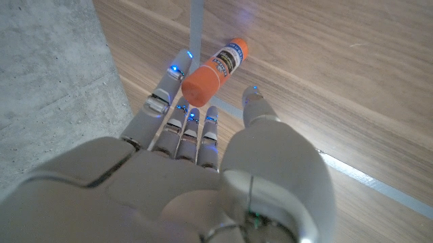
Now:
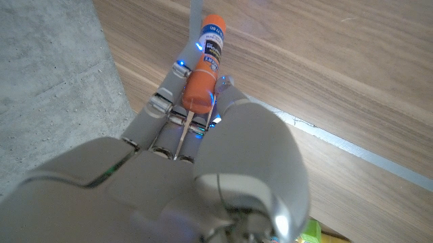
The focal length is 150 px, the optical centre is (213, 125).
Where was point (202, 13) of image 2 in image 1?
[202, 33]
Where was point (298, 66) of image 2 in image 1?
[302, 90]
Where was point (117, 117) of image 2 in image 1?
[120, 127]
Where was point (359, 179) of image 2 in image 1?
[372, 210]
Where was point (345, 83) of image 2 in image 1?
[355, 110]
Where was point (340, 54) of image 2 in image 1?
[349, 80]
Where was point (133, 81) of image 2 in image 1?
[136, 93]
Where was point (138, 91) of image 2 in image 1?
[141, 103]
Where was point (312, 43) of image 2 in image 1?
[318, 67]
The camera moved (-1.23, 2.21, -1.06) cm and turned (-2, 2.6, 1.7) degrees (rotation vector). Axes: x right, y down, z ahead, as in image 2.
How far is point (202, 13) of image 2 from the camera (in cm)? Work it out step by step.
Match in image 1: (202, 33)
Lens distortion: small, but non-square pixels can throw off triangulation
Depth ≈ 20.9 cm
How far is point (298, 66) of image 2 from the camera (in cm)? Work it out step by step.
Match in image 1: (302, 90)
Lens distortion: small, but non-square pixels can throw off triangulation
Depth ≈ 19.6 cm
